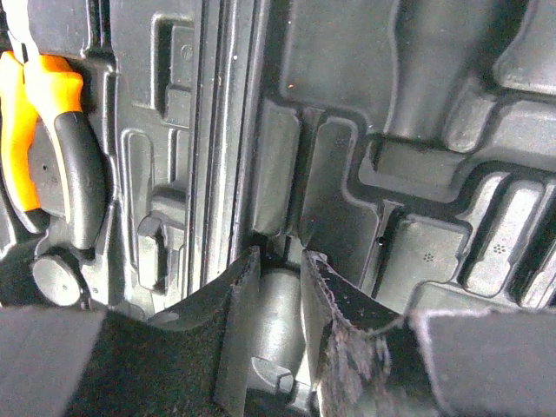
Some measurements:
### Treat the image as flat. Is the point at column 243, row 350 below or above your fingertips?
below

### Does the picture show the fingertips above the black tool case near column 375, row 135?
no

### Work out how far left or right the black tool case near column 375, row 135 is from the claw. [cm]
3.3 to the right

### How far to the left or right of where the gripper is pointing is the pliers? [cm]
10.0 to the left

